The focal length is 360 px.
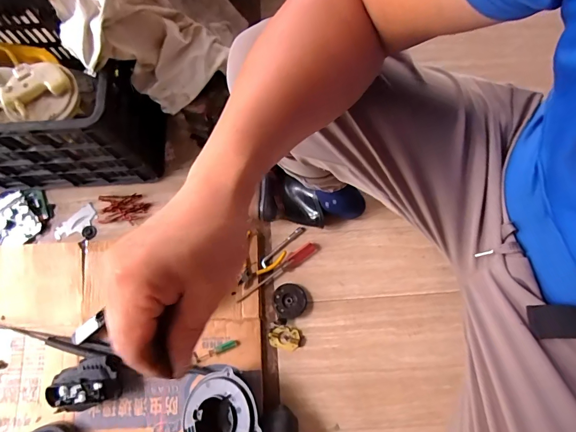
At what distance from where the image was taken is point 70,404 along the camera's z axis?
2.170ft

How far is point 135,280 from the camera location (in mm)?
194

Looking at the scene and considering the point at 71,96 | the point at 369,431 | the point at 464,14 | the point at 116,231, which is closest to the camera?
the point at 464,14

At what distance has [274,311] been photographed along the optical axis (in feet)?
2.468

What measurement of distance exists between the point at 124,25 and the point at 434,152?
530mm

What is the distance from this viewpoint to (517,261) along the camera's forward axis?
14.48 inches

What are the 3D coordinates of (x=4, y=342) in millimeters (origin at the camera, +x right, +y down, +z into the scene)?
(-585, 261, 745)

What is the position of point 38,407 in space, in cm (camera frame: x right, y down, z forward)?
(-49.3, 37.9, 71.4)

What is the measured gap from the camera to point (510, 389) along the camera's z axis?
0.353 metres

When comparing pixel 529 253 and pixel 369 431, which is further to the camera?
pixel 369 431

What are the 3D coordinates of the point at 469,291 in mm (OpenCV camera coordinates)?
(209, 87, 415)

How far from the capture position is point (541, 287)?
1.181ft

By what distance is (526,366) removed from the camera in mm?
357

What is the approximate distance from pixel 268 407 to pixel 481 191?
54.8 cm

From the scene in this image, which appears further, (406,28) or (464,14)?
(406,28)

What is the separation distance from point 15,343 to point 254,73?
80.0cm

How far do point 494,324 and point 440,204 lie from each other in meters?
0.143

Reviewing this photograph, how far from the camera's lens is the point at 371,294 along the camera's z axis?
2.501ft

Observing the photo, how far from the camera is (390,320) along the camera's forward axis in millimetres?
748

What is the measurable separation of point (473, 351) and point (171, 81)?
626 millimetres

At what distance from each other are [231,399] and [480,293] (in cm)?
47.1

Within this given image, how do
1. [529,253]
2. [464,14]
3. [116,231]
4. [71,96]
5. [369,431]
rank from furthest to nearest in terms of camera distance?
[116,231] > [369,431] > [71,96] > [529,253] > [464,14]

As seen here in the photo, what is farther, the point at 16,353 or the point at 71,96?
the point at 16,353
